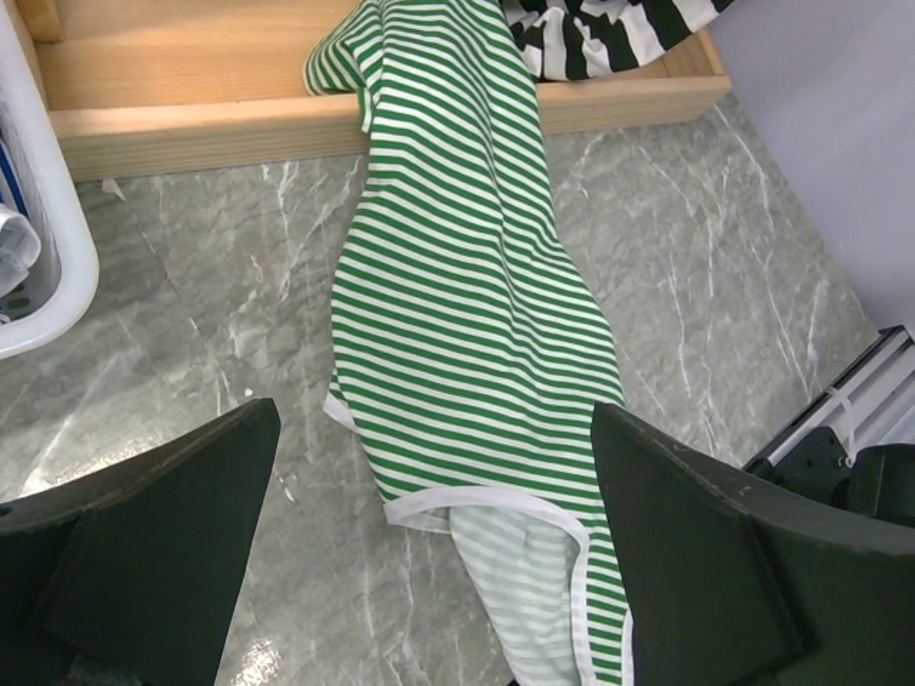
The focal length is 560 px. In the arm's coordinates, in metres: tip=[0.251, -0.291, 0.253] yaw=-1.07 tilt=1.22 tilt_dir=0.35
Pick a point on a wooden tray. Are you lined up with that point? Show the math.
Wooden tray: at (160, 85)
Spot straight below the gripper: (309, 475)
Gap right in the image ≈ -0.125 m
Gap up in the image ≈ 0.254 m
Image right, in the arm's axes = (cos(yaw), sin(yaw)) = (cos(-1.07), sin(-1.07)) = (0.480, -0.877)
Image up, in the arm's axes = (-sin(yaw), cos(yaw)) = (0.877, 0.480)
Move = gap right × image right + gap up × image up = -0.125 × (0.480, -0.877) + 0.254 × (0.877, 0.480) = (0.163, 0.232) m
Target = tip + move = (0.251, -0.291) + (0.163, 0.232) = (0.414, -0.059) m
Length of the move = √(0.163² + 0.232²) = 0.284 m
Lined up (within 0.02 m)? 0.284 ≥ 0.02, so no
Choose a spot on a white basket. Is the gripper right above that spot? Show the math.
White basket: at (55, 293)
Spot straight below the gripper: (309, 475)
Gap right in the image ≈ -0.130 m
Gap up in the image ≈ 0.064 m
Image right, in the arm's axes = (cos(yaw), sin(yaw)) = (cos(-1.07), sin(-1.07)) = (0.480, -0.877)
Image up, in the arm's axes = (-sin(yaw), cos(yaw)) = (0.877, 0.480)
Move = gap right × image right + gap up × image up = -0.130 × (0.480, -0.877) + 0.064 × (0.877, 0.480) = (-0.006, 0.145) m
Target = tip + move = (0.251, -0.291) + (-0.006, 0.145) = (0.245, -0.146) m
Length of the move = √((-0.006)² + 0.145²) = 0.145 m
Lined up (within 0.02 m)? 0.145 ≥ 0.02, so no
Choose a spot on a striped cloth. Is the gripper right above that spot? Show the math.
Striped cloth: at (475, 356)
Spot straight below the gripper: (309, 475)
Gap right in the image ≈ 0.095 m
Gap up in the image ≈ 0.077 m
Image right, in the arm's axes = (cos(yaw), sin(yaw)) = (cos(-1.07), sin(-1.07)) = (0.480, -0.877)
Image up, in the arm's axes = (-sin(yaw), cos(yaw)) = (0.877, 0.480)
Move = gap right × image right + gap up × image up = 0.095 × (0.480, -0.877) + 0.077 × (0.877, 0.480) = (0.113, -0.046) m
Target = tip + move = (0.251, -0.291) + (0.113, -0.046) = (0.364, -0.337) m
Length of the move = √(0.113² + (-0.046)²) = 0.122 m
Lined up (within 0.02 m)? 0.122 ≥ 0.02, so no
